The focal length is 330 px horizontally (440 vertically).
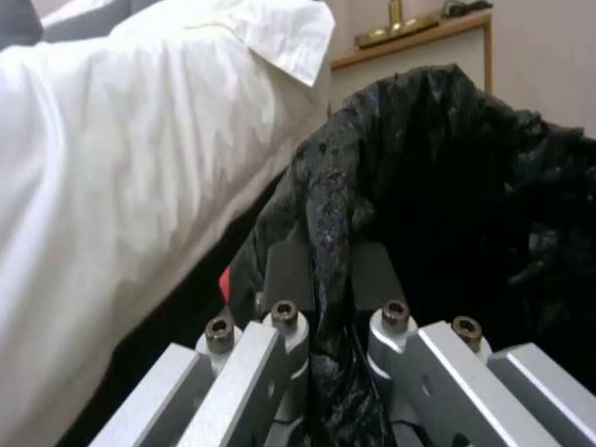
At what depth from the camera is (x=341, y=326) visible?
0.11 meters

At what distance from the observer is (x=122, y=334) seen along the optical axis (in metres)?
0.36

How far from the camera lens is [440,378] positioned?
77 mm

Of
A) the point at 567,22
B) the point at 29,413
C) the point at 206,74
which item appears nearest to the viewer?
the point at 29,413

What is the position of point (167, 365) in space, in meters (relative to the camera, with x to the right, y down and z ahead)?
(-0.032, 0.027, 0.079)

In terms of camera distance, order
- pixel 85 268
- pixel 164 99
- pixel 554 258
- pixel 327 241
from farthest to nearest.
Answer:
pixel 164 99
pixel 85 268
pixel 554 258
pixel 327 241

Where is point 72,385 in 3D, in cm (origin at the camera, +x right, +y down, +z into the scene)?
(-20.6, 11.1, 28.8)

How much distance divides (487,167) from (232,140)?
0.40 m

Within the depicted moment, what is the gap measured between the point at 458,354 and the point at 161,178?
1.239 feet

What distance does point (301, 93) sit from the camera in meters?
0.74

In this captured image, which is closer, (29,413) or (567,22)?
(29,413)

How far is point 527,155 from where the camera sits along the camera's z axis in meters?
0.19

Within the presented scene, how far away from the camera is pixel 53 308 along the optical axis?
0.27 metres

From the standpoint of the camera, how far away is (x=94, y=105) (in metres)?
0.34

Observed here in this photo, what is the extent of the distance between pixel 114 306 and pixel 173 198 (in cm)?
12.1

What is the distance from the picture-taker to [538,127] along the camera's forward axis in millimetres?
191

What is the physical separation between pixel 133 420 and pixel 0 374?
252 millimetres

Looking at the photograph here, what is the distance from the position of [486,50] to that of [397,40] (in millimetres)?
194

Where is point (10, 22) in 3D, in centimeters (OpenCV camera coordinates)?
(-103.0, -54.0, 115.2)

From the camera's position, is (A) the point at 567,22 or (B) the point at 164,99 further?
(A) the point at 567,22

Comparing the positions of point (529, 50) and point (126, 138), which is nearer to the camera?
point (126, 138)

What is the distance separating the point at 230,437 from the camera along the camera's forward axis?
0.206 ft

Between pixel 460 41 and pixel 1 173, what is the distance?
0.81m
